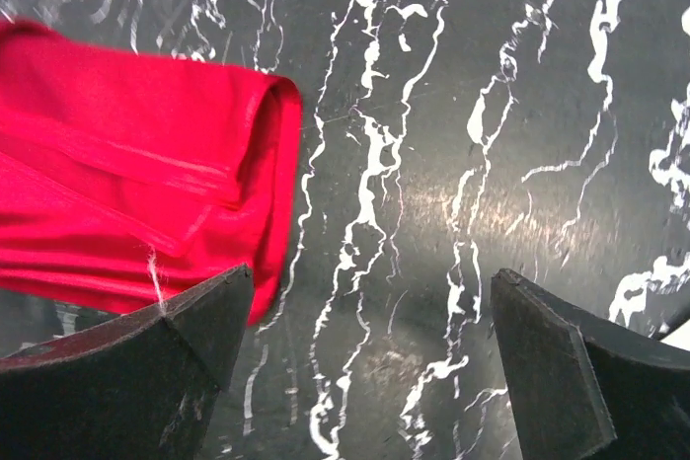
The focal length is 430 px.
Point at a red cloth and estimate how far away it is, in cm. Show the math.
Location: (135, 151)
Opposite edges: (109, 310), (138, 56)
Size in the image = sqrt((138 - 109)^2 + (310 - 56)^2) = 256 px
Physical size ≈ 16.0 cm
Distance from the camera = focal length * physical size / size in the image = 430 * 16.0 / 256 = 26.9 cm
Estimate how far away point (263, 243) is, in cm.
25.3
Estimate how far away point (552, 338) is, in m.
0.095
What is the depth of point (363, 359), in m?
0.244
